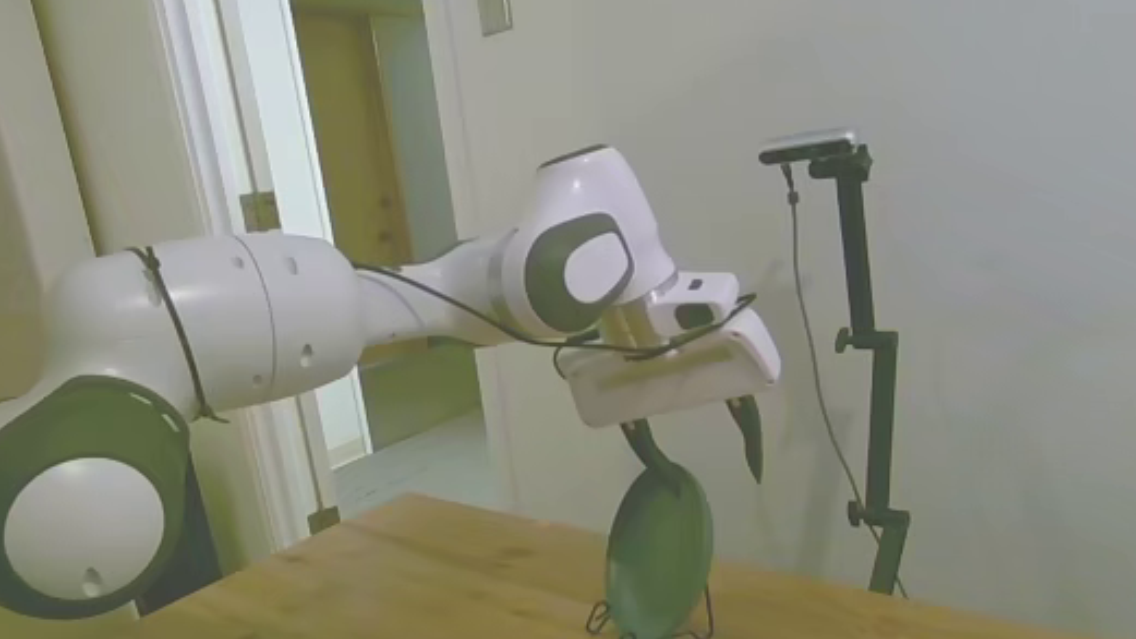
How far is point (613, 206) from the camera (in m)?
0.704
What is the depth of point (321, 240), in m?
0.551
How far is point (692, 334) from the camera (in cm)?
74.3
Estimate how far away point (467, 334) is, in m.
0.744
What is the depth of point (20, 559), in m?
0.388
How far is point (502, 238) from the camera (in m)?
0.695
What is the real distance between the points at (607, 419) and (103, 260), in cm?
48.3
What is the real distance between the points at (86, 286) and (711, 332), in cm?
48.1
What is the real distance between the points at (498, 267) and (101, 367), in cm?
31.3
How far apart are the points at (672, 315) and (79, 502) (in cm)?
48.5
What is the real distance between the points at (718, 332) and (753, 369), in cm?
4.8
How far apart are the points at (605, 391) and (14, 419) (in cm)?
51.5
